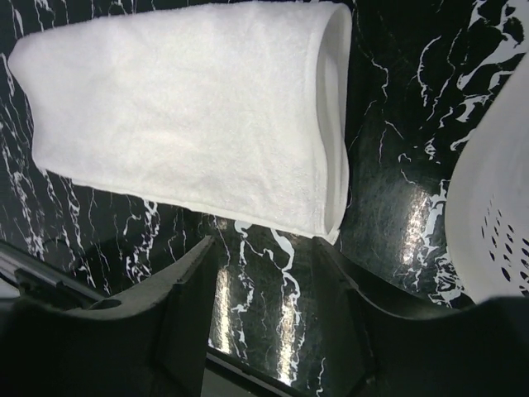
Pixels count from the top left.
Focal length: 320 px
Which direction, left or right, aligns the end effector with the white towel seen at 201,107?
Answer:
left
